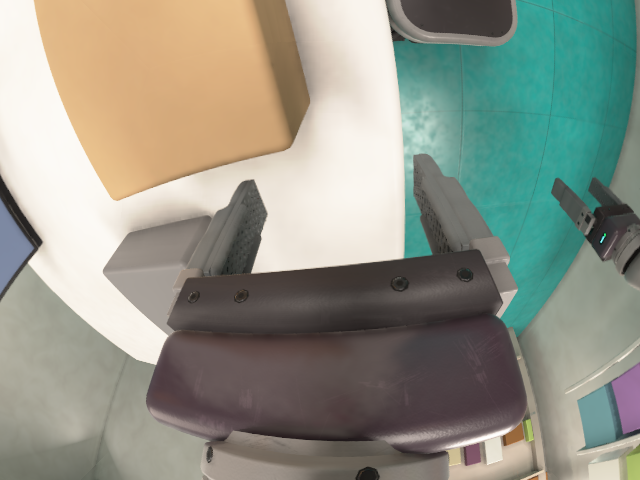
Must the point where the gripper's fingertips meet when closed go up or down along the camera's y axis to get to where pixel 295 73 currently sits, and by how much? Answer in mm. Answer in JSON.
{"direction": "up", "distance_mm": 56}

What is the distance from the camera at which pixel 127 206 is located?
23.2 cm

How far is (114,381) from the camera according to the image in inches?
104.22

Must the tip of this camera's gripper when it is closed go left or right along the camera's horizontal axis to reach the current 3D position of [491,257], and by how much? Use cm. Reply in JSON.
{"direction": "right", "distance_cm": 4.6}

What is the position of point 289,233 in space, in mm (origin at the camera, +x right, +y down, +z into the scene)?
(-30, -6, 248)

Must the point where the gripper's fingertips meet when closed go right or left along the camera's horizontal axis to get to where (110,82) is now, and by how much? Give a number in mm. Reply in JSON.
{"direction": "left", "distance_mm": 103}

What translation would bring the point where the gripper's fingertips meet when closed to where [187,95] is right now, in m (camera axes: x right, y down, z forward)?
(-0.061, -0.024, -0.070)

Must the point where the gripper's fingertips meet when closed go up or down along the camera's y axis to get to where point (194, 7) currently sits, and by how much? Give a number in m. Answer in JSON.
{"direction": "up", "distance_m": 0.050}

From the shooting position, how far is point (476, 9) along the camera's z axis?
0.380 m

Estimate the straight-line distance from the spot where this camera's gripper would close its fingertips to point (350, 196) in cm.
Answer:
6.8

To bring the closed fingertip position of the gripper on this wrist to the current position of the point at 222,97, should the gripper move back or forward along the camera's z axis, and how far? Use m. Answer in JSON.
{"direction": "back", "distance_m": 0.069}

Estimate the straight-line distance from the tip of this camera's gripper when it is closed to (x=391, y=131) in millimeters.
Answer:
69

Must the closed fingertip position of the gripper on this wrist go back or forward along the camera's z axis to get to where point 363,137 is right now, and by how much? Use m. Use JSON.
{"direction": "forward", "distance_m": 0.028}

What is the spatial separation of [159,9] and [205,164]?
73 millimetres

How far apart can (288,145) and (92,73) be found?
106mm

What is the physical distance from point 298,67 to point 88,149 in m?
0.131

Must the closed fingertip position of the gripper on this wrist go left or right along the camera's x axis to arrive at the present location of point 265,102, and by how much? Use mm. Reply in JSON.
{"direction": "left", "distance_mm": 29}

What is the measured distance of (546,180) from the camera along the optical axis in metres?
0.939

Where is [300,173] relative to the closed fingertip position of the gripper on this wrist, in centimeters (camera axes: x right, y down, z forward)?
(-2.5, -2.1, 5.3)

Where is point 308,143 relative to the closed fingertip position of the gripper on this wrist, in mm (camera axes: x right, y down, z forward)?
(-18, -40, 34)
